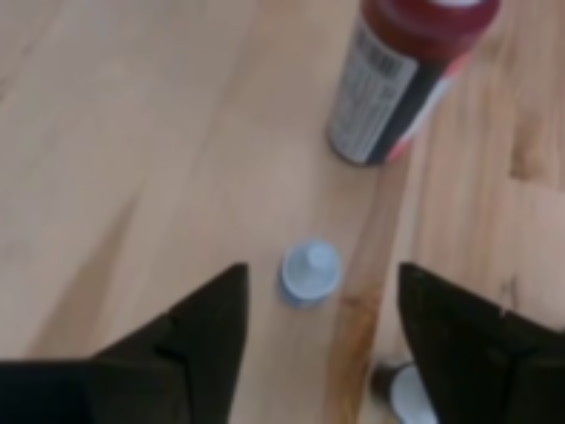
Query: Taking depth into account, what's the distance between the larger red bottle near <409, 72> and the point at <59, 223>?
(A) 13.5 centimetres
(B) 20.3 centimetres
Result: (A)
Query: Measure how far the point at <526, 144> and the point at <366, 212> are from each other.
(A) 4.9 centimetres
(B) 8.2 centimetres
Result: (B)
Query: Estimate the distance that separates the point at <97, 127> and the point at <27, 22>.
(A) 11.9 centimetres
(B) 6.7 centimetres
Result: (B)
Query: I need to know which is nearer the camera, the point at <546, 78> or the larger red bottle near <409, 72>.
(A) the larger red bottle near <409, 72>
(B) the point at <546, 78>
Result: (A)
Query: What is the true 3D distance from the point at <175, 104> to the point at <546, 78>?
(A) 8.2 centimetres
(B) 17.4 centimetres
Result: (B)
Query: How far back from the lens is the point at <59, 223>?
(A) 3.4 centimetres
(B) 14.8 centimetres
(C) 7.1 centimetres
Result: (B)
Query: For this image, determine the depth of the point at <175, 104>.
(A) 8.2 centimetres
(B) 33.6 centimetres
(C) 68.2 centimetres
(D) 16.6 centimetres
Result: (D)
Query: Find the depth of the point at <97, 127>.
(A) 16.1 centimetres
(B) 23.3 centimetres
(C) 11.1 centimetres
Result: (A)
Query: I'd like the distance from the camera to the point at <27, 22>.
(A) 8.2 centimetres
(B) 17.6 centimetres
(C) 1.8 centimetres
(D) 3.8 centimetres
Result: (B)
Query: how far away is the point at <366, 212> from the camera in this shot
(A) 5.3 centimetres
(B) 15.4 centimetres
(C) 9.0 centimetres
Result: (B)
